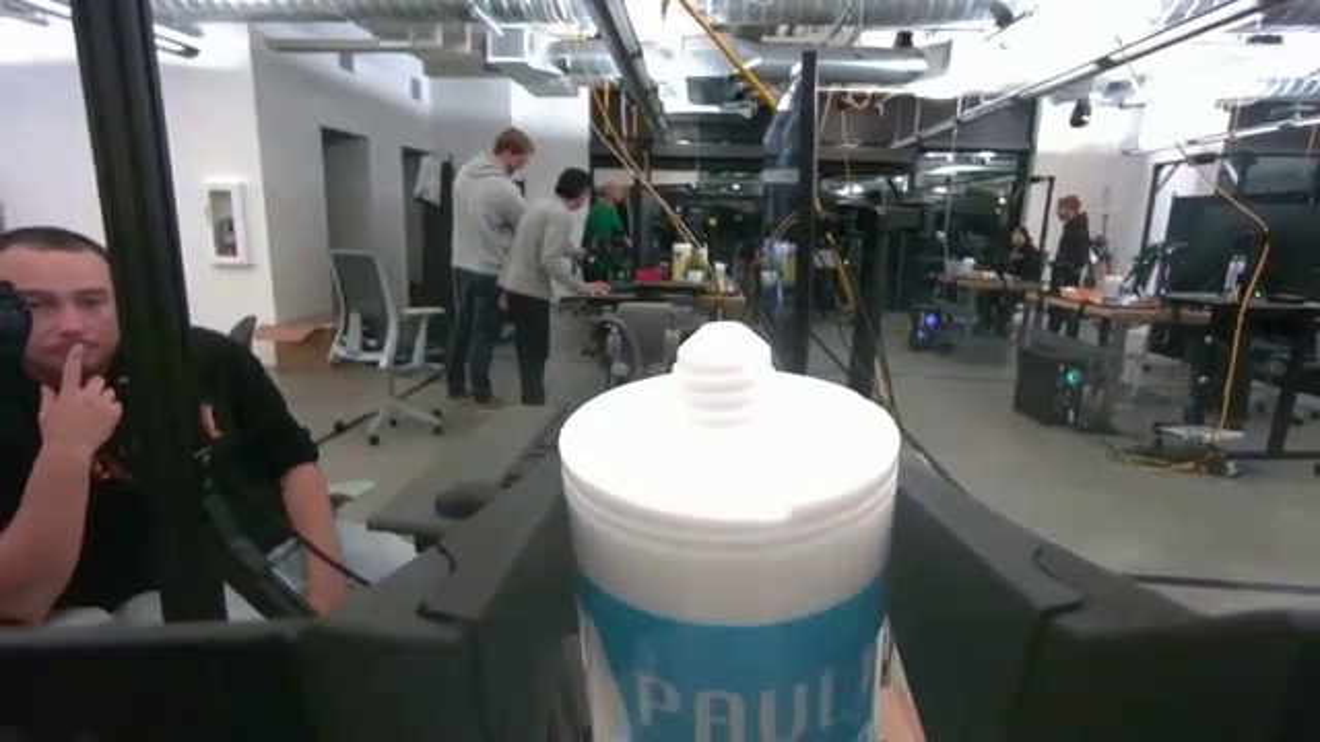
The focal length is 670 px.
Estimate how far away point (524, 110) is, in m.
5.79
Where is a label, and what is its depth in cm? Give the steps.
Pixel: (689, 681)
Edges: (586, 660), (875, 660)
Apparent span = 875 - 586 = 289 px
Actual span ≈ 4.0 cm
Depth = focal length · actual span / apparent span = 670 · 4.0 / 289 = 9.3 cm
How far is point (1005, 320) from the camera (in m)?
5.87
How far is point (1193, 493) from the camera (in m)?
3.41
